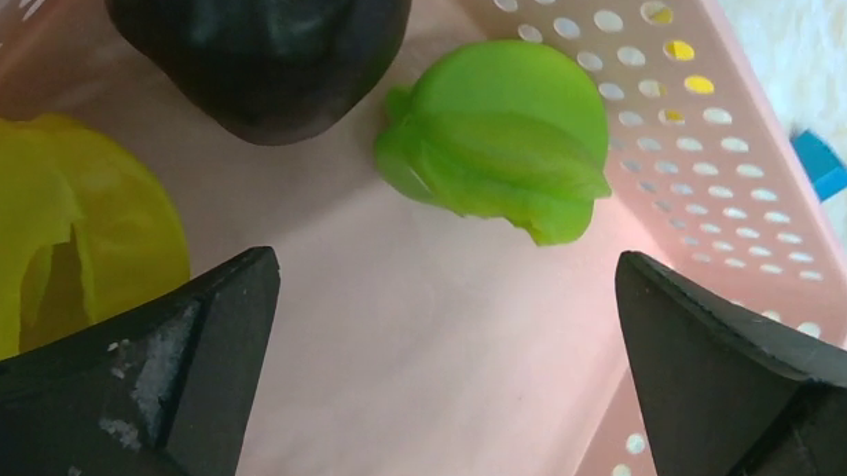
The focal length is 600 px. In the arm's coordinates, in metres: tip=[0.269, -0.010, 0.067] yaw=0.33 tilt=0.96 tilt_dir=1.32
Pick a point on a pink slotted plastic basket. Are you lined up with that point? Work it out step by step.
Pink slotted plastic basket: at (446, 407)
Going straight down, the gripper lands at: (342, 234)
Error right in the image ≈ 0.042 m
Error up in the image ≈ -0.071 m
Image right, in the arm's axes = (cos(yaw), sin(yaw)) = (cos(0.33), sin(0.33)) = (0.946, 0.324)
Image up, in the arm's axes = (-sin(yaw), cos(yaw)) = (-0.324, 0.946)
Move = error right × image right + error up × image up = 0.042 × (0.946, 0.324) + (-0.071) × (-0.324, 0.946) = (0.063, -0.054) m
Goal = tip + move = (0.269, -0.010) + (0.063, -0.054) = (0.332, -0.064) m
Distance to move = √(0.063² + (-0.054)²) = 0.083 m
Lined up (within 0.02 m)? 0.083 ≥ 0.02, so no
